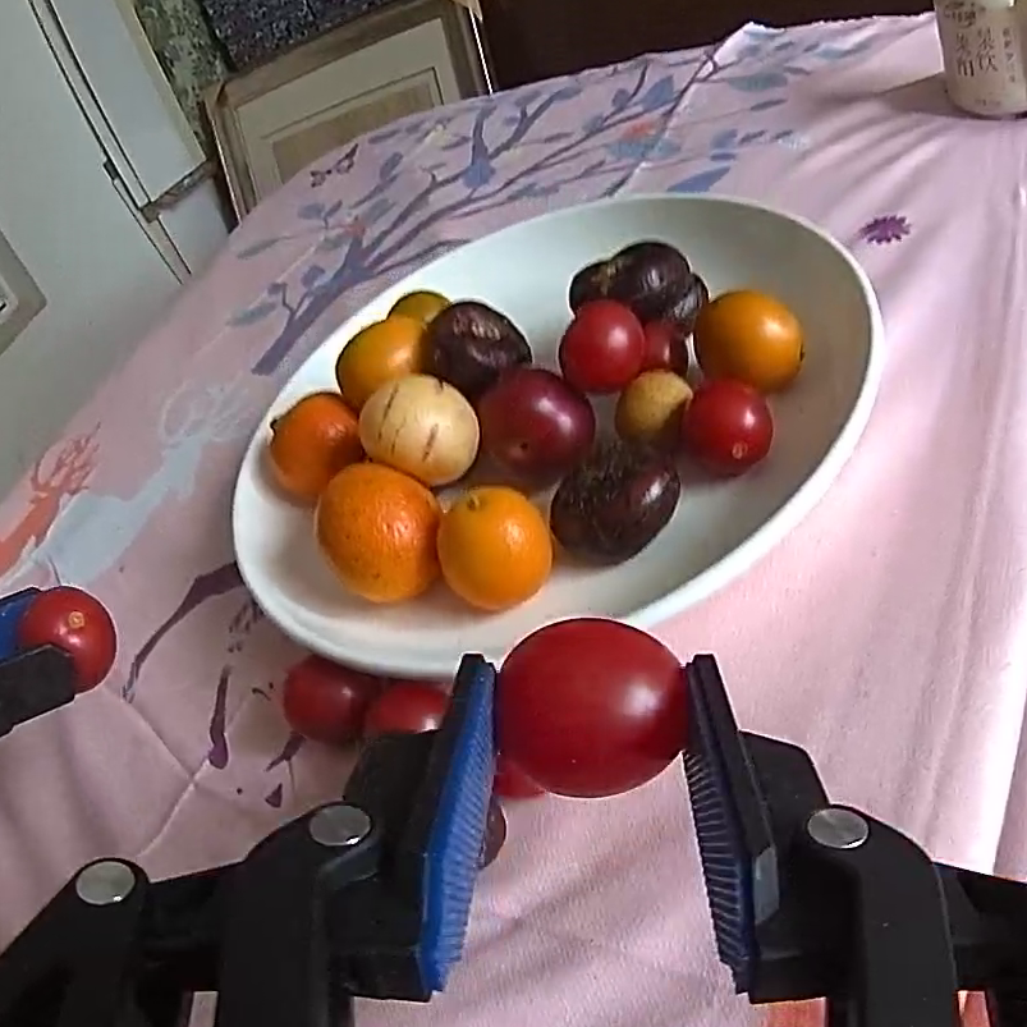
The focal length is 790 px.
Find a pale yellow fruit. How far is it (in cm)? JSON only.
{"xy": [418, 425], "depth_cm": 24.8}
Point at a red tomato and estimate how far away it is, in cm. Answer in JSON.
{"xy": [588, 696], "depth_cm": 11.6}
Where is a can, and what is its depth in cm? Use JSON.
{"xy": [986, 27], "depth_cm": 36.1}
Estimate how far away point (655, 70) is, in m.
0.595
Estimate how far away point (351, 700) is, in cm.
22.6
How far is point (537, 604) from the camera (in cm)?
24.6
